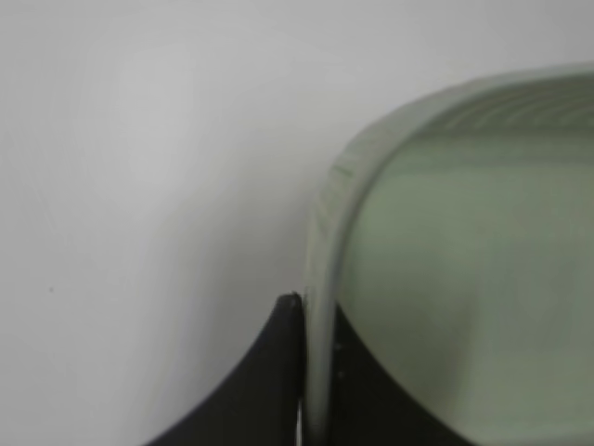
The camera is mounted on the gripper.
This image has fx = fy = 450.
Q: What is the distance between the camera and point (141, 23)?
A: roughly 28 cm
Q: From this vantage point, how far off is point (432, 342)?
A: roughly 20 cm
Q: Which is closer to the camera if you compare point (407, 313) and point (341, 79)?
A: point (407, 313)
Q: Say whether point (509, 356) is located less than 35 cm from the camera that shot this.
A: yes
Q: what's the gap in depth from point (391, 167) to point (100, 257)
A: roughly 11 cm
